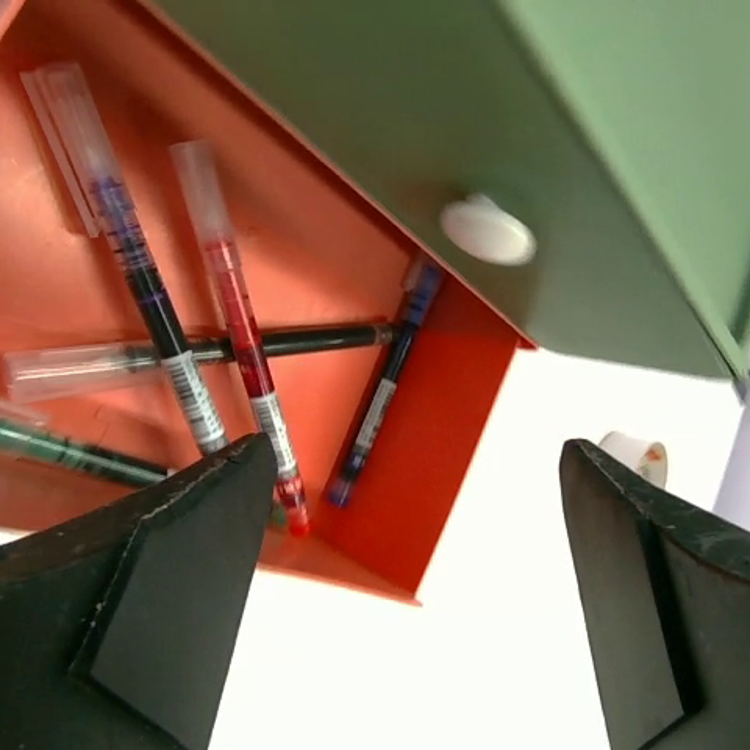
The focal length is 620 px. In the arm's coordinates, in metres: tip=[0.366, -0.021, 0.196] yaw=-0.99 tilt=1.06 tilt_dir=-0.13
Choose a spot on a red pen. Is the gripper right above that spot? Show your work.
Red pen: at (192, 157)
Spot straight below the gripper: (209, 400)
Error right in the image ≈ -0.009 m
Error up in the image ≈ 0.079 m
Image right, in the arm's axes = (cos(yaw), sin(yaw)) = (cos(-0.99), sin(-0.99)) = (0.549, -0.836)
Image up, in the arm's axes = (-sin(yaw), cos(yaw)) = (0.836, 0.549)
Move = error right × image right + error up × image up = -0.009 × (0.549, -0.836) + 0.079 × (0.836, 0.549) = (0.061, 0.051) m
Target = tip + move = (0.366, -0.021) + (0.061, 0.051) = (0.427, 0.030) m
Length of the move = √(0.061² + 0.051²) = 0.080 m
Lined up (within 0.02 m)? 0.080 ≥ 0.02, so no
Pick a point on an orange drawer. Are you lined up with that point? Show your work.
Orange drawer: at (36, 285)
Spot straight below the gripper: (209, 400)
Error right in the image ≈ -0.050 m
Error up in the image ≈ 0.040 m
Image right, in the arm's axes = (cos(yaw), sin(yaw)) = (cos(-0.99), sin(-0.99)) = (0.549, -0.836)
Image up, in the arm's axes = (-sin(yaw), cos(yaw)) = (0.836, 0.549)
Move = error right × image right + error up × image up = -0.050 × (0.549, -0.836) + 0.040 × (0.836, 0.549) = (0.006, 0.064) m
Target = tip + move = (0.366, -0.021) + (0.006, 0.064) = (0.372, 0.043) m
Length of the move = √(0.006² + 0.064²) = 0.064 m
Lined up (within 0.02 m)? 0.064 ≥ 0.02, so no
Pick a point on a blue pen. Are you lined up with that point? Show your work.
Blue pen: at (425, 285)
Spot straight below the gripper: (209, 400)
Error right in the image ≈ 0.096 m
Error up in the image ≈ 0.040 m
Image right, in the arm's axes = (cos(yaw), sin(yaw)) = (cos(-0.99), sin(-0.99)) = (0.549, -0.836)
Image up, in the arm's axes = (-sin(yaw), cos(yaw)) = (0.836, 0.549)
Move = error right × image right + error up × image up = 0.096 × (0.549, -0.836) + 0.040 × (0.836, 0.549) = (0.086, -0.058) m
Target = tip + move = (0.366, -0.021) + (0.086, -0.058) = (0.452, -0.079) m
Length of the move = √(0.086² + (-0.058)²) = 0.104 m
Lined up (within 0.02 m)? 0.104 ≥ 0.02, so no
